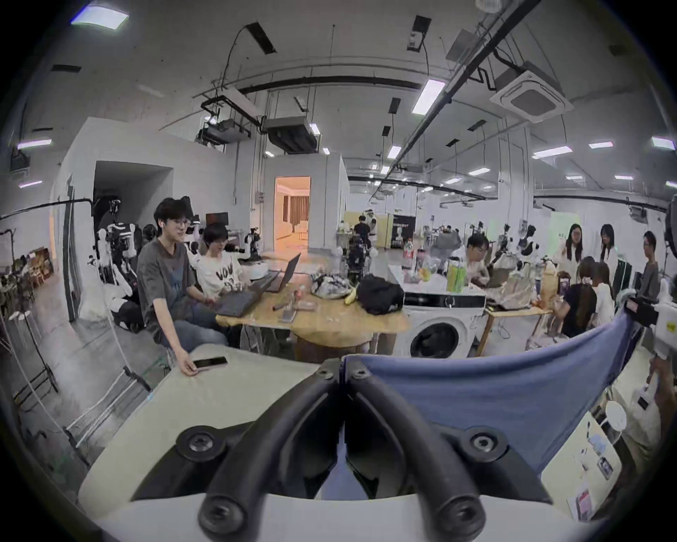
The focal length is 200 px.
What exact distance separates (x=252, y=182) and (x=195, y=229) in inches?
112.76

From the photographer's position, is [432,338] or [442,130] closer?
[432,338]

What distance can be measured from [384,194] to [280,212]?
4.191 metres

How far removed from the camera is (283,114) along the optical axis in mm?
4840

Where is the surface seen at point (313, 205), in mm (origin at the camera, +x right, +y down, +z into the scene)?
(-751, -1961, 5677)

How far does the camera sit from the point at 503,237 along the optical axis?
3.925 m

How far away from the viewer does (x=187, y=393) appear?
0.539 m

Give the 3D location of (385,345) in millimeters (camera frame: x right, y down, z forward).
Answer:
(309, 489, 1250)

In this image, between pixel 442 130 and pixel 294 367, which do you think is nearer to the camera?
pixel 294 367

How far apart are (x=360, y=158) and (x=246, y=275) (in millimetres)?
7583

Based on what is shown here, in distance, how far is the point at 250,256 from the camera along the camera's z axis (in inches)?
127.49

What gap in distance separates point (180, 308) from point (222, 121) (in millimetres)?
4814

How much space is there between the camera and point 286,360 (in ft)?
2.874

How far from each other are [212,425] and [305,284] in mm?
1020

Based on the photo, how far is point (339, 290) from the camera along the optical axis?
3.821 ft

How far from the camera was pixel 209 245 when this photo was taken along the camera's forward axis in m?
1.433

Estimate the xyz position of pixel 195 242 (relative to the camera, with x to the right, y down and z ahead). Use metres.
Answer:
(-2.393, -0.486, 2.778)

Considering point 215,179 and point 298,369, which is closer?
point 298,369

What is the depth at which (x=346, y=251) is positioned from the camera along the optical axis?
7.847 ft

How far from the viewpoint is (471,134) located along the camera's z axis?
542.8cm

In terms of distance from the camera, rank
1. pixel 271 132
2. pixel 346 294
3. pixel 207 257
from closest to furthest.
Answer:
pixel 346 294 < pixel 207 257 < pixel 271 132

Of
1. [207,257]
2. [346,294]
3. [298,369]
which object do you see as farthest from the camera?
[207,257]

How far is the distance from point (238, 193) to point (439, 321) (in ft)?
18.865
